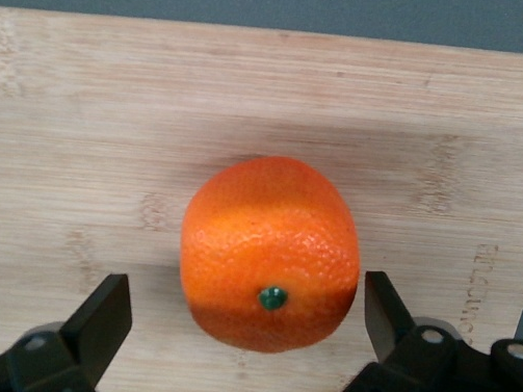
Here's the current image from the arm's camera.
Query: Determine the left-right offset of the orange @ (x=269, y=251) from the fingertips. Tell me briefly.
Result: My estimate is 9 mm right.
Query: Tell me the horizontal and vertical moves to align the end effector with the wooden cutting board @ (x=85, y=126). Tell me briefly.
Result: Move 70 mm left and 70 mm up to align with the wooden cutting board @ (x=85, y=126).
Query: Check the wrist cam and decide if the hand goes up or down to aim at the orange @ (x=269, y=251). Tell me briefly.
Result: I'd say up.
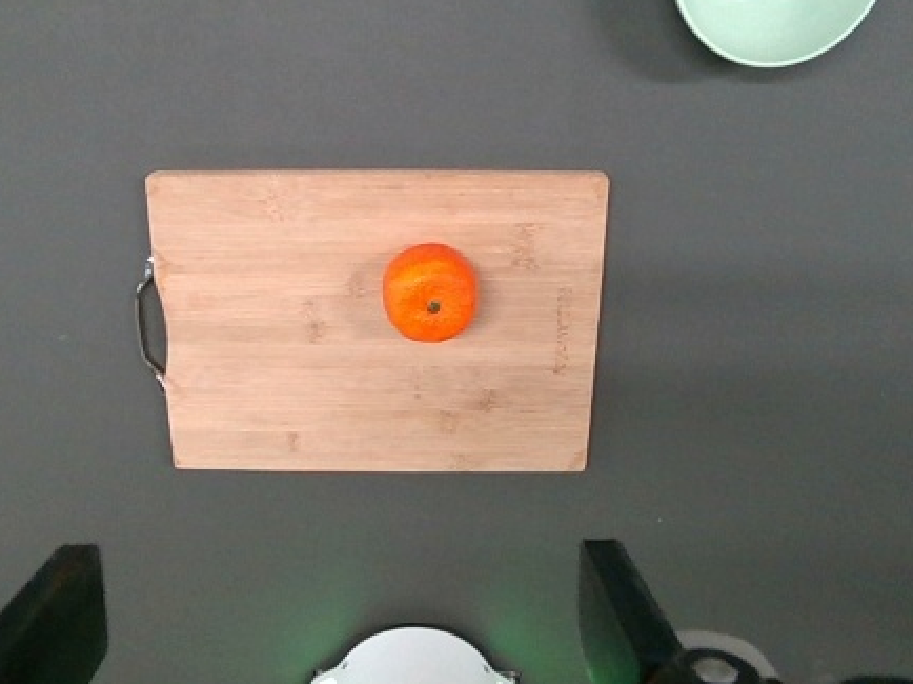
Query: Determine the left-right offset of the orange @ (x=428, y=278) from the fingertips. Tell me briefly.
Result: My estimate is 31 mm right.
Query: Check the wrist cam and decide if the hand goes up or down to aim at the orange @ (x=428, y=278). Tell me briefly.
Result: I'd say up.
